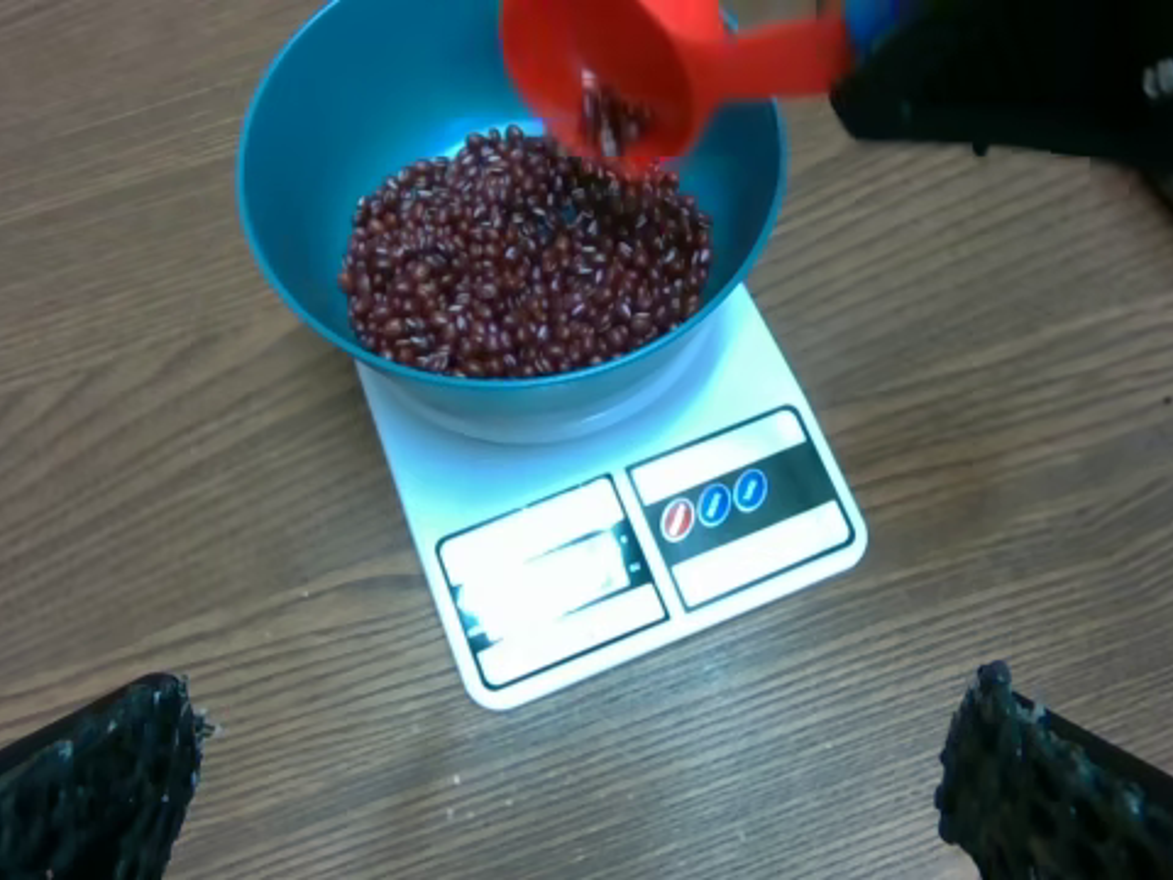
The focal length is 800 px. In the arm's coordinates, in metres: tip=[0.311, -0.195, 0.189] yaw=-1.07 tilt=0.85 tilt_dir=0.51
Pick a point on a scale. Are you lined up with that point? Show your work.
Scale: at (641, 551)
Spot straight below the gripper: (587, 752)
Offset right in the picture ≈ 0.019 m
Offset up in the picture ≈ 0.067 m
Picture right, in the arm's axes = (cos(yaw), sin(yaw)) = (cos(-1.07), sin(-1.07)) = (0.480, -0.877)
Picture up, in the arm's axes = (-sin(yaw), cos(yaw)) = (0.877, 0.480)
Move = offset right * picture right + offset up * picture up = 0.019 * (0.480, -0.877) + 0.067 * (0.877, 0.480) = (0.068, 0.015) m
New position = tip + move = (0.311, -0.195) + (0.068, 0.015) = (0.379, -0.180) m
Distance to move = sqrt(0.068^2 + 0.015^2) = 0.070 m
Lined up (within 0.02 m)? 0.070 >= 0.02, so no
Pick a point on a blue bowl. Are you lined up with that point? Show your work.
Blue bowl: at (301, 147)
Spot straight below the gripper: (587, 752)
Offset right in the picture ≈ -0.097 m
Offset up in the picture ≈ 0.187 m
Picture right, in the arm's axes = (cos(yaw), sin(yaw)) = (cos(-1.07), sin(-1.07)) = (0.480, -0.877)
Picture up, in the arm's axes = (-sin(yaw), cos(yaw)) = (0.877, 0.480)
Move = offset right * picture right + offset up * picture up = -0.097 * (0.480, -0.877) + 0.187 * (0.877, 0.480) = (0.117, 0.175) m
New position = tip + move = (0.311, -0.195) + (0.117, 0.175) = (0.428, -0.020) m
Distance to move = sqrt(0.117^2 + 0.175^2) = 0.211 m
Lined up (within 0.02 m)? 0.211 >= 0.02, so no
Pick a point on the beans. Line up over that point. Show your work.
Beans: at (521, 257)
Spot straight below the gripper: (587, 752)
Offset right in the picture ≈ -0.024 m
Offset up in the picture ≈ 0.164 m
Picture right, in the arm's axes = (cos(yaw), sin(yaw)) = (cos(-1.07), sin(-1.07)) = (0.480, -0.877)
Picture up, in the arm's axes = (-sin(yaw), cos(yaw)) = (0.877, 0.480)
Move = offset right * picture right + offset up * picture up = -0.024 * (0.480, -0.877) + 0.164 * (0.877, 0.480) = (0.132, 0.100) m
New position = tip + move = (0.311, -0.195) + (0.132, 0.100) = (0.443, -0.095) m
Distance to move = sqrt(0.132^2 + 0.100^2) = 0.166 m
Lined up before moving (within 0.02 m)? 0.166 >= 0.02, so no
